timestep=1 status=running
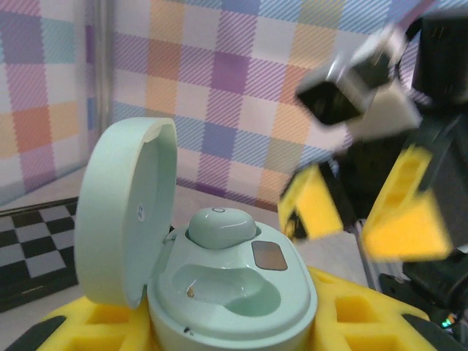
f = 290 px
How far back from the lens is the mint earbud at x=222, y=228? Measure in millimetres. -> 80 millimetres.
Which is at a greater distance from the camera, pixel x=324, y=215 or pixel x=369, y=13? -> Pixel x=369, y=13.
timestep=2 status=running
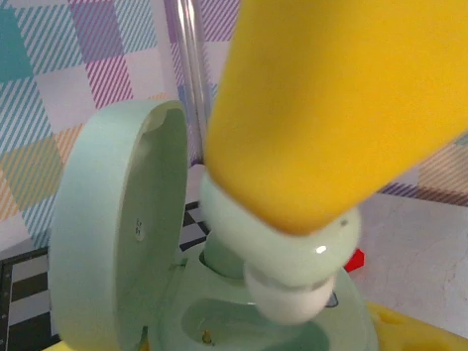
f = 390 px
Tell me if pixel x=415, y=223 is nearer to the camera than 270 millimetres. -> No.
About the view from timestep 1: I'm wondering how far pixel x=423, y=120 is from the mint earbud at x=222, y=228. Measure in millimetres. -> 203 millimetres.
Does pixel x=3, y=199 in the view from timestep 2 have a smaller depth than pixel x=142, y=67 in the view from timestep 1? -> Yes.
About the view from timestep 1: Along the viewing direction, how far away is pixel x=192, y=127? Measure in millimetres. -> 775 millimetres.
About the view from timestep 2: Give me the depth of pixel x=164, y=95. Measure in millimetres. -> 812 millimetres.
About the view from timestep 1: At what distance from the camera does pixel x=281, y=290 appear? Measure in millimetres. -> 62 millimetres.
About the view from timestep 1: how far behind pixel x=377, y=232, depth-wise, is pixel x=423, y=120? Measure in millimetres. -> 69 millimetres.
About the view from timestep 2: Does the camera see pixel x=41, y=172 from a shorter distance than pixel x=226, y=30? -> Yes.
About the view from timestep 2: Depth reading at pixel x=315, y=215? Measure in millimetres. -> 40 millimetres.
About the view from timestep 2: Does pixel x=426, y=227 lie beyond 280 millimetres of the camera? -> Yes.
